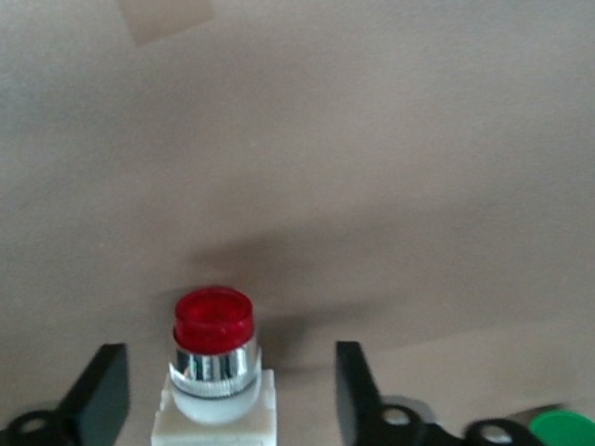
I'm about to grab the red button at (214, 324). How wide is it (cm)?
2.2cm

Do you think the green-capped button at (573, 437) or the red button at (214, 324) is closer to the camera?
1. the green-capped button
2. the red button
2

